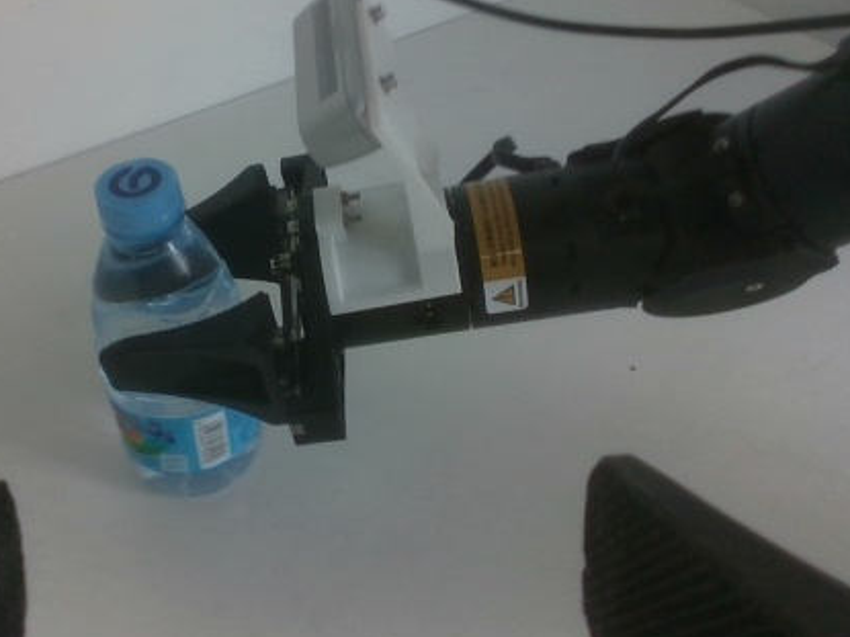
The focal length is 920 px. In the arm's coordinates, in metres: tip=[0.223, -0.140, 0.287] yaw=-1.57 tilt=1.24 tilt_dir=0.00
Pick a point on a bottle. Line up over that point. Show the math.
Bottle: pixel (154, 289)
Spot straight below the gripper: below the image
Gap right in the image ≈ -0.053 m
Gap up in the image ≈ 0.191 m
Image right, in the arm's axes = (cos(yaw), sin(yaw)) = (cos(-1.57), sin(-1.57)) = (0.001, -1.000)
Image up, in the arm's axes = (-sin(yaw), cos(yaw)) = (1.000, 0.001)
Move = gap right * image right + gap up * image up = -0.053 * (0.001, -1.000) + 0.191 * (1.000, 0.001) = (0.191, 0.053) m
New position = tip + move = (0.223, -0.140) + (0.191, 0.053) = (0.414, -0.087) m
Distance to move = sqrt(0.191^2 + 0.053^2) = 0.198 m
Already lined up (within 0.02 m)? 0.198 >= 0.02, so no
